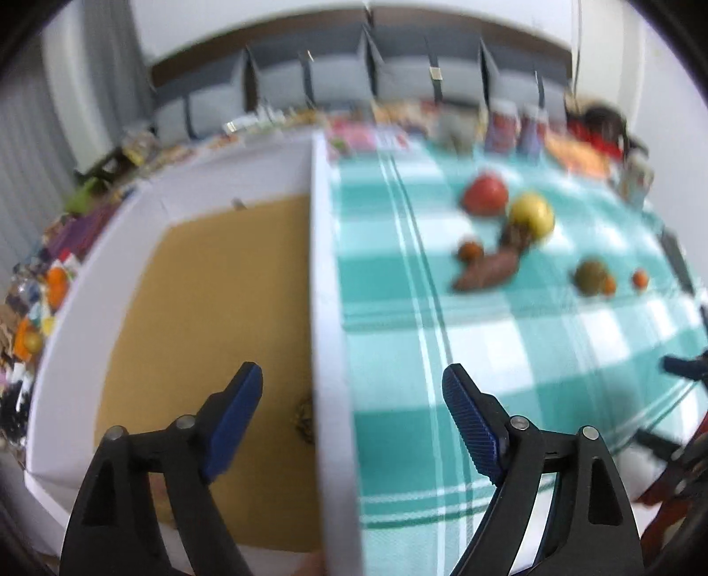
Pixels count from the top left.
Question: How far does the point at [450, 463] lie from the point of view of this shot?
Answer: about 173mm

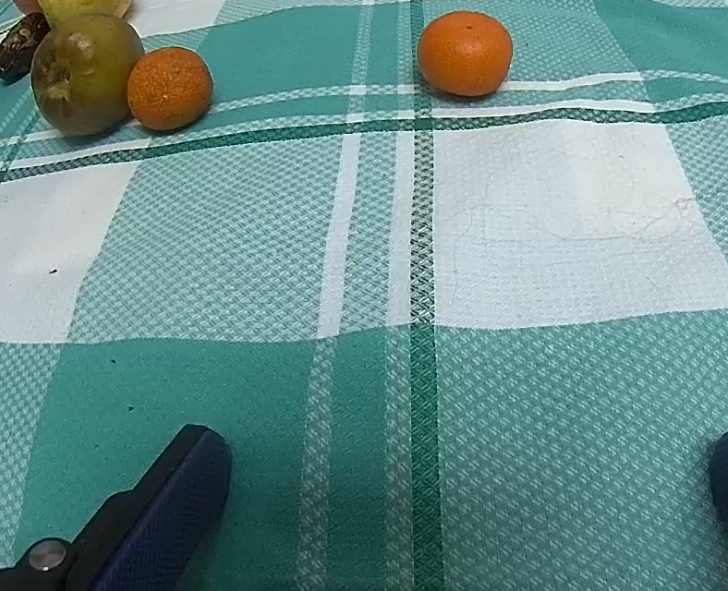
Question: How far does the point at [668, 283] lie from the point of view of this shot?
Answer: about 127mm

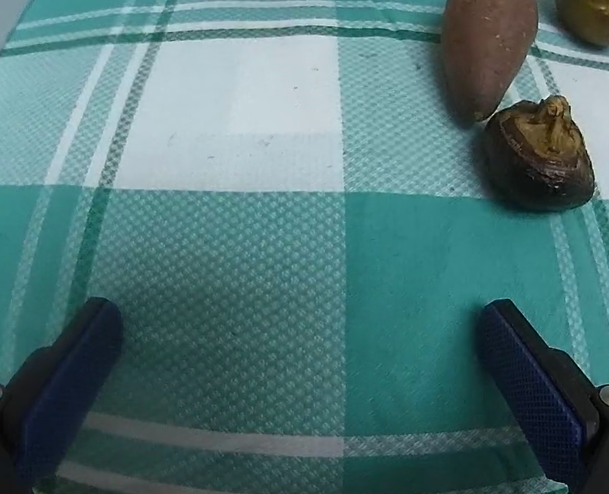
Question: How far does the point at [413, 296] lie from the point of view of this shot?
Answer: about 118mm

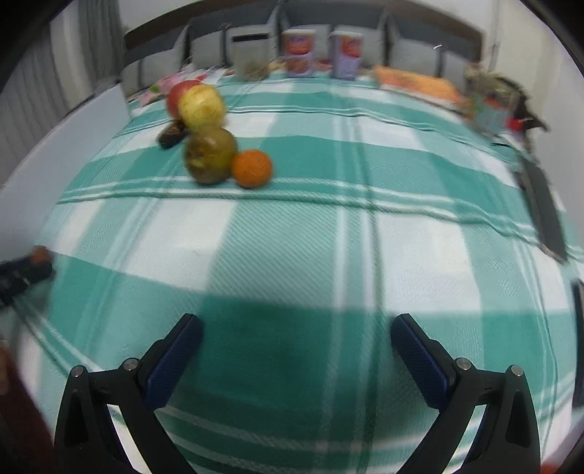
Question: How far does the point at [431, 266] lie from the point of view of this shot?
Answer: about 131mm

